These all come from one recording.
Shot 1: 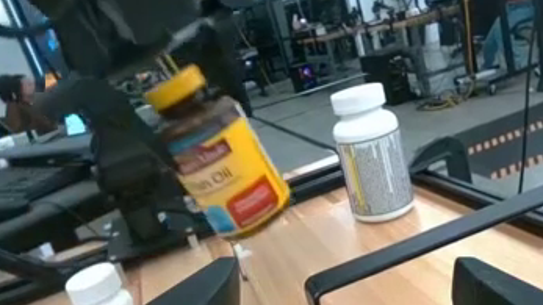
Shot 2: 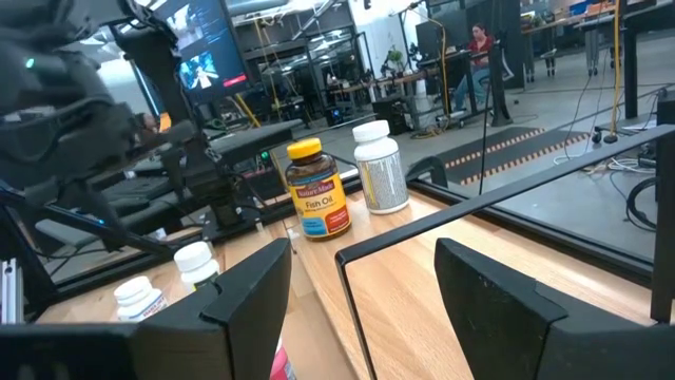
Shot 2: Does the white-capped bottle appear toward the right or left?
left
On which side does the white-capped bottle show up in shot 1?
right
